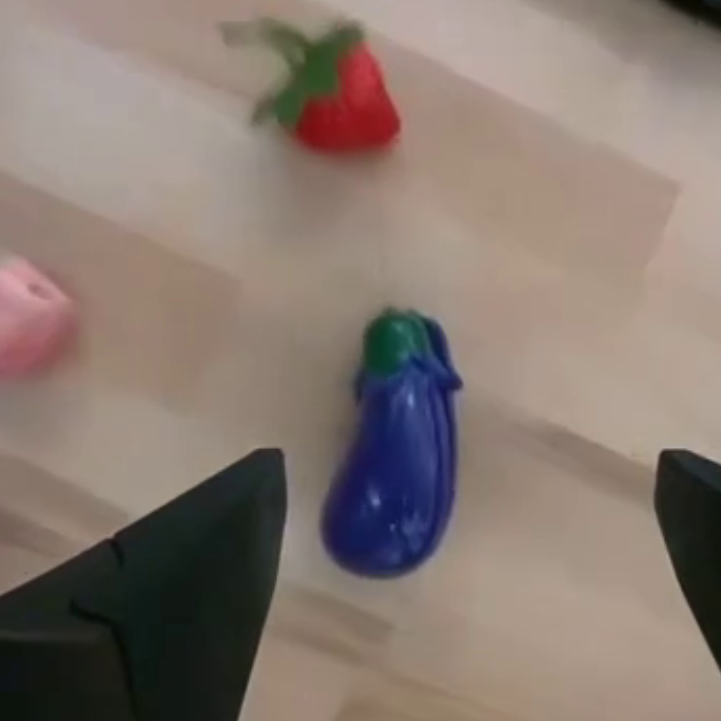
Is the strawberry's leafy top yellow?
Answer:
No, the strawberry's leafy top is green.
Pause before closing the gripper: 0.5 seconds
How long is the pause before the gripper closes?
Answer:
0.5 seconds
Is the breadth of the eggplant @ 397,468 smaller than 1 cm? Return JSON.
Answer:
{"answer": false}
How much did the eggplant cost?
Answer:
I can't tell its price from the photo.
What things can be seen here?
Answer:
An eggplant, a strawberry, a pink object, dark gripper jaws, a wooden surface and a black object at the top-right corner.
